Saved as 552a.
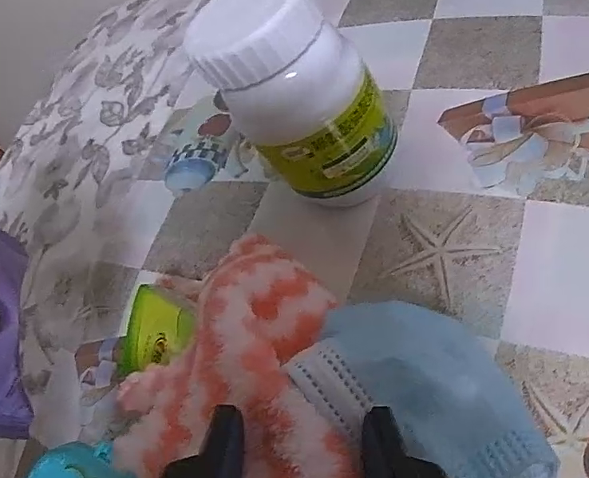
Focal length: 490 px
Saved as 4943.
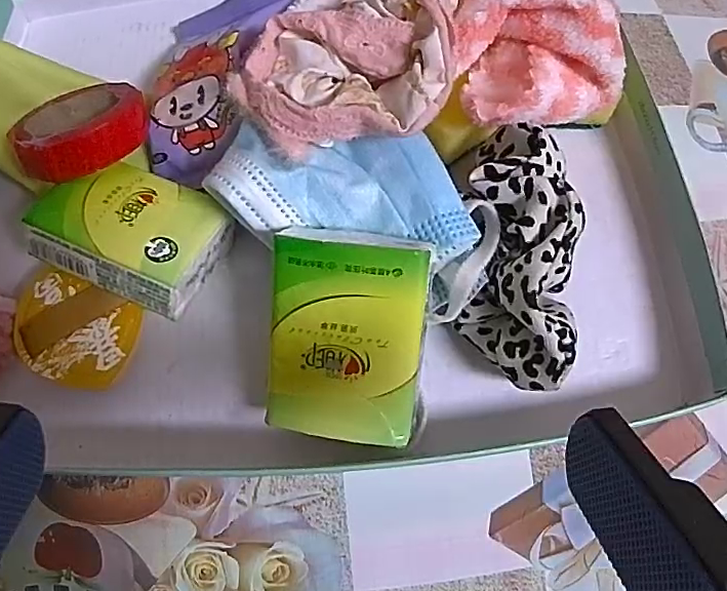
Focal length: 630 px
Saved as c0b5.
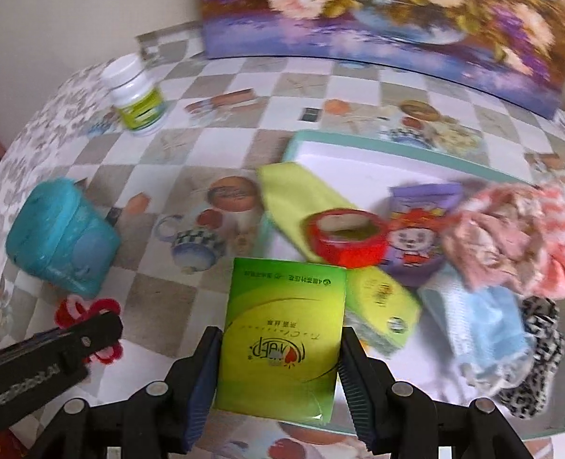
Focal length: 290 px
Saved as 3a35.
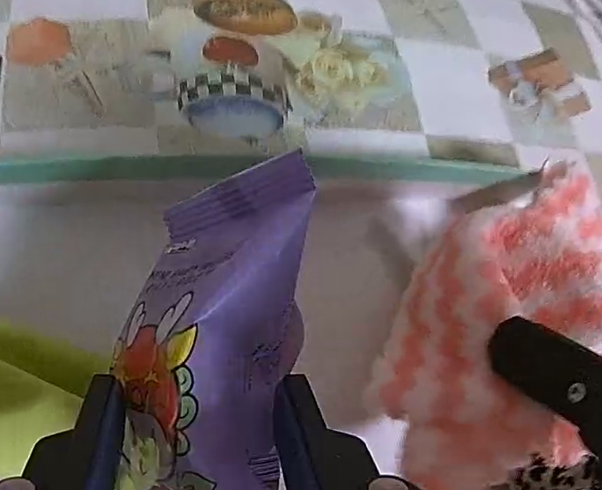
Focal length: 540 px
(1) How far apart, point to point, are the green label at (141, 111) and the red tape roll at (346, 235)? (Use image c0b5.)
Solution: I get 278 mm.
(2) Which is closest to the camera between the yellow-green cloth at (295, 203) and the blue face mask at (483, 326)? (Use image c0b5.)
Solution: I'd say the blue face mask.
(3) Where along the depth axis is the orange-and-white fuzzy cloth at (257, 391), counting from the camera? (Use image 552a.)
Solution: Close to 123 mm.
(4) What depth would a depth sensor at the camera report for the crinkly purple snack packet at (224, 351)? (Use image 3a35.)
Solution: Roughly 108 mm from the viewpoint.
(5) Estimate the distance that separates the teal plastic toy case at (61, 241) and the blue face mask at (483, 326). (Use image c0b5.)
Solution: Roughly 305 mm in a straight line.
